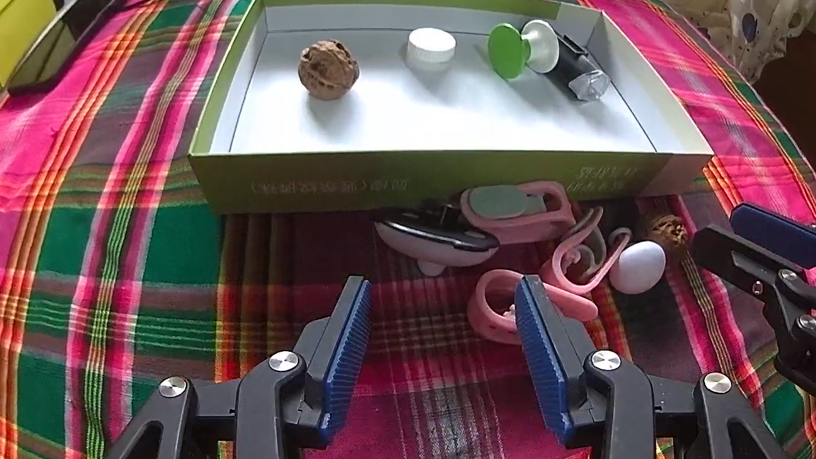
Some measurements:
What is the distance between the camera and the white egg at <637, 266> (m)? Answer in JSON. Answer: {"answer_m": 0.140}
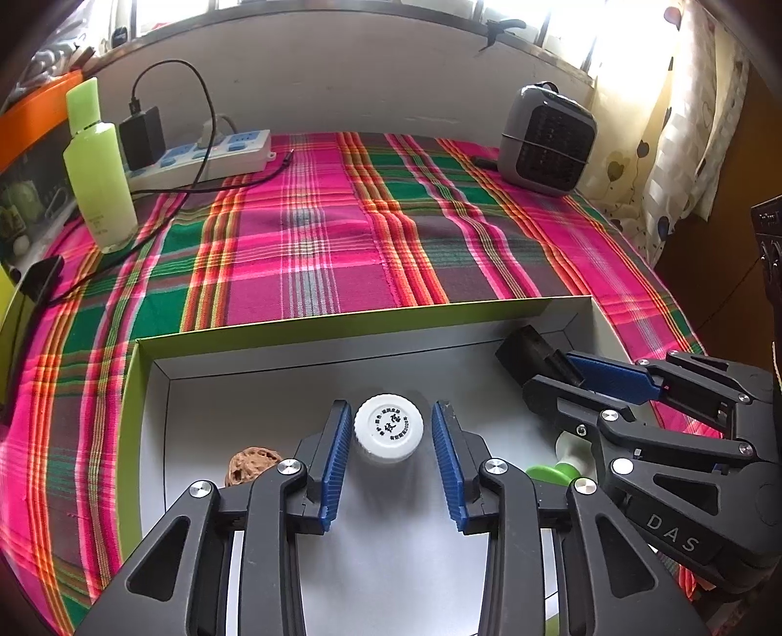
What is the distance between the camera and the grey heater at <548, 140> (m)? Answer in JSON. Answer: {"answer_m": 0.254}
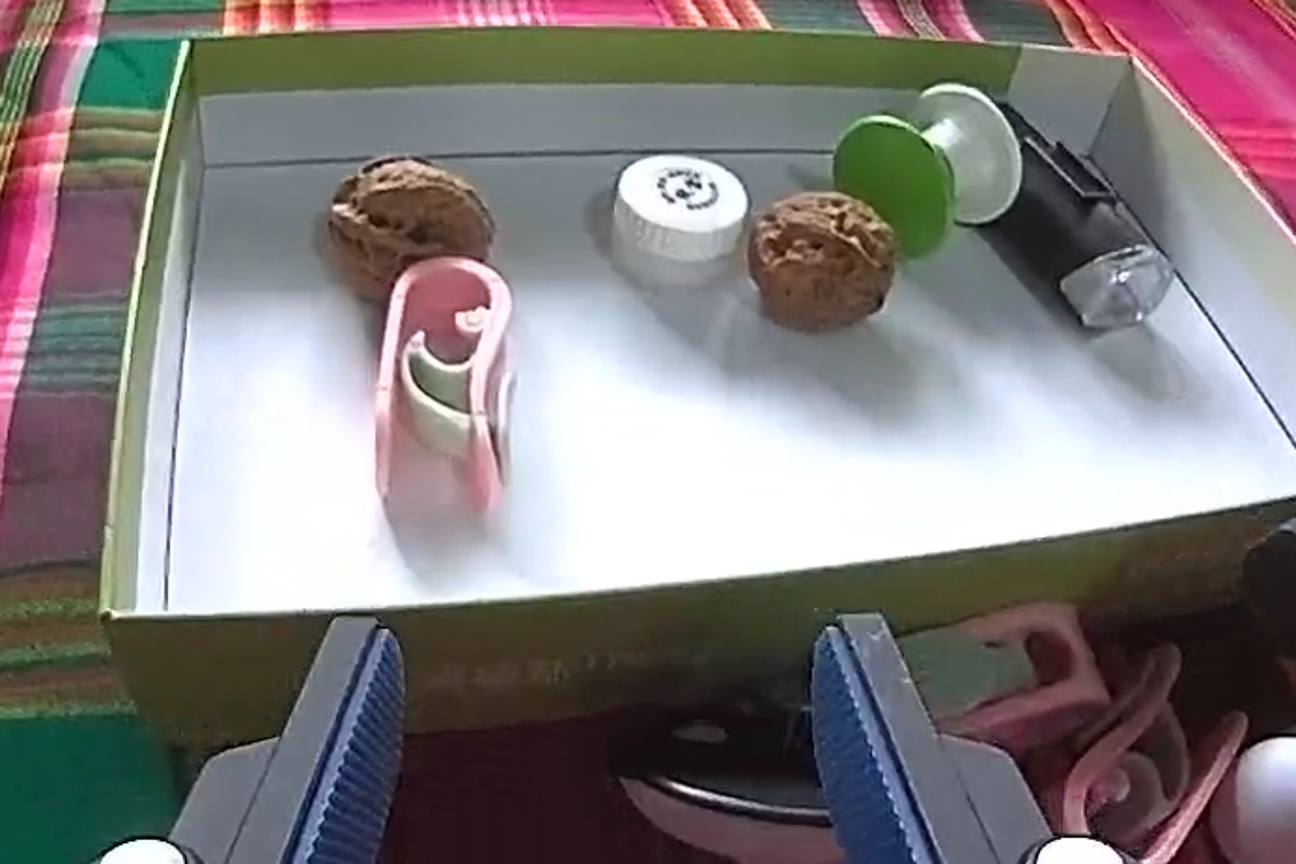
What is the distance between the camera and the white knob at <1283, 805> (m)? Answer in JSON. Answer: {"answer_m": 0.148}
